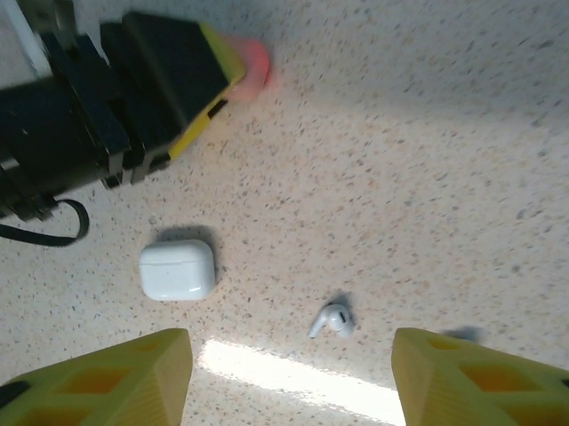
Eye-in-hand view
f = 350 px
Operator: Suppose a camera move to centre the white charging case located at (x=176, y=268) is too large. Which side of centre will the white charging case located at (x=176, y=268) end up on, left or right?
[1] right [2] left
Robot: 1
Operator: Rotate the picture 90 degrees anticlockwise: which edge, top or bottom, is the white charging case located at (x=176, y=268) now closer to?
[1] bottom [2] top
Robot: 1
